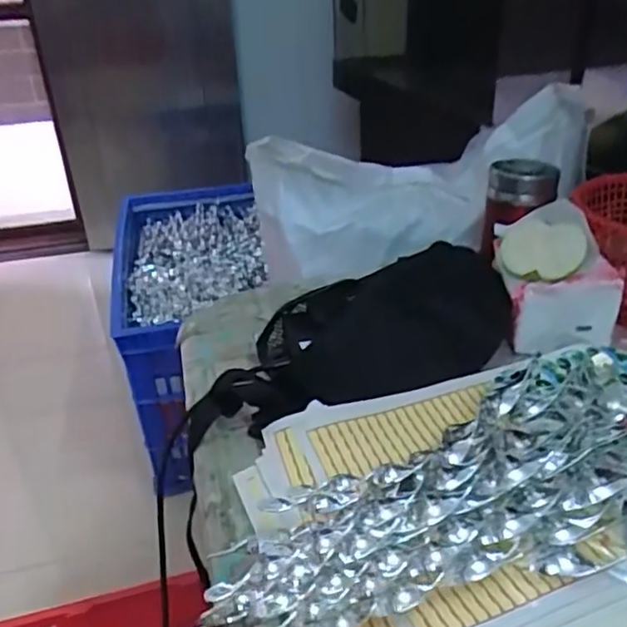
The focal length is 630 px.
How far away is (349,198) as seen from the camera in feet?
2.818

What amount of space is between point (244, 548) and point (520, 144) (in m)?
0.664

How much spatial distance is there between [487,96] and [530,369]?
2.112 m

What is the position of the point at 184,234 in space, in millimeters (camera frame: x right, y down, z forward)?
(-355, -218, 1732)

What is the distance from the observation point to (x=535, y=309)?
597mm

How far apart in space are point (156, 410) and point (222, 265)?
377 mm

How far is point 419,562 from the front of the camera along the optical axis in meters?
0.363

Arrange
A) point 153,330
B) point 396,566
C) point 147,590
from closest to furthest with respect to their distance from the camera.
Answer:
1. point 396,566
2. point 147,590
3. point 153,330

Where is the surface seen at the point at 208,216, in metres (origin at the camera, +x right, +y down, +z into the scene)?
(-0.297, -0.273, 1.777)

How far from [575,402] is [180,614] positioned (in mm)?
713

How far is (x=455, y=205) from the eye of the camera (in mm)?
849

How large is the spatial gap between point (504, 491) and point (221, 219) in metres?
1.477

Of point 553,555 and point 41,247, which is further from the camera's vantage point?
point 41,247

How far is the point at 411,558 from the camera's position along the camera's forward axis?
1.199 feet

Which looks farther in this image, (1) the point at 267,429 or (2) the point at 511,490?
(1) the point at 267,429

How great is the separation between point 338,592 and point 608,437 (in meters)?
0.239

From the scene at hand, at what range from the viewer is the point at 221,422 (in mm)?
530

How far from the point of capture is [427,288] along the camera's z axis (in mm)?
607

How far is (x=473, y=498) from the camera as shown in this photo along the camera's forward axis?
400 millimetres

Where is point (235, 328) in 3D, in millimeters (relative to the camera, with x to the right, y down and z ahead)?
(-85, 16, 690)

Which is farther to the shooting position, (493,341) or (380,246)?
(380,246)

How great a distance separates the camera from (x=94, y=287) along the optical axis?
2.559m

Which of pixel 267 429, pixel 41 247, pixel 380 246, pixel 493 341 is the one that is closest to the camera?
pixel 267 429
